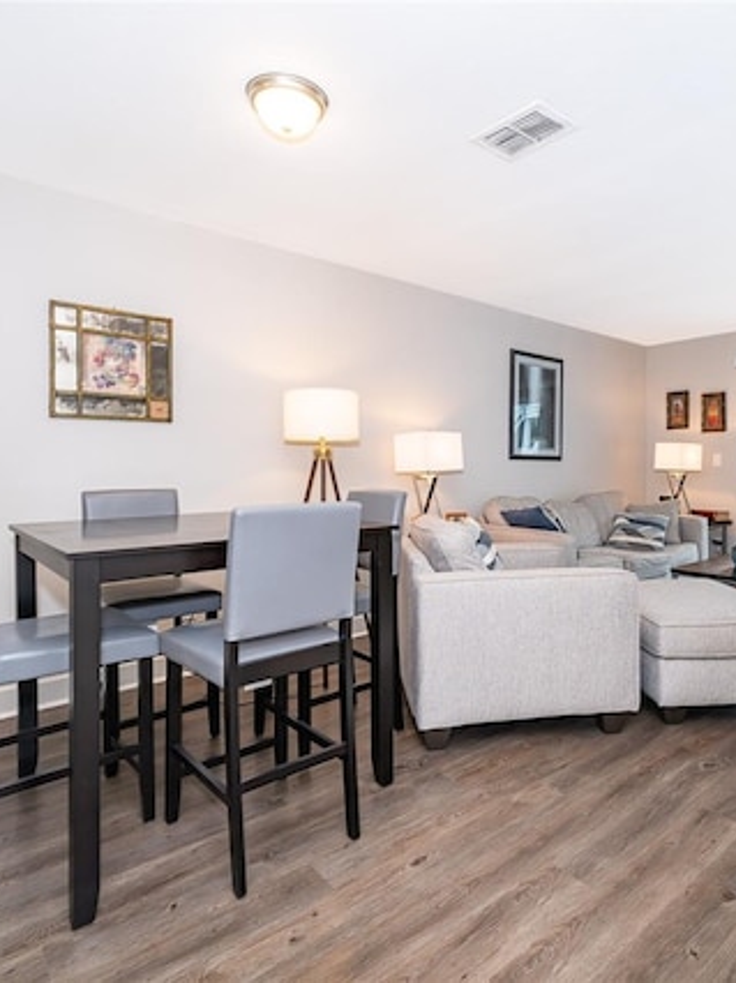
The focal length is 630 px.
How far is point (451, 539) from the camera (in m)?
2.771
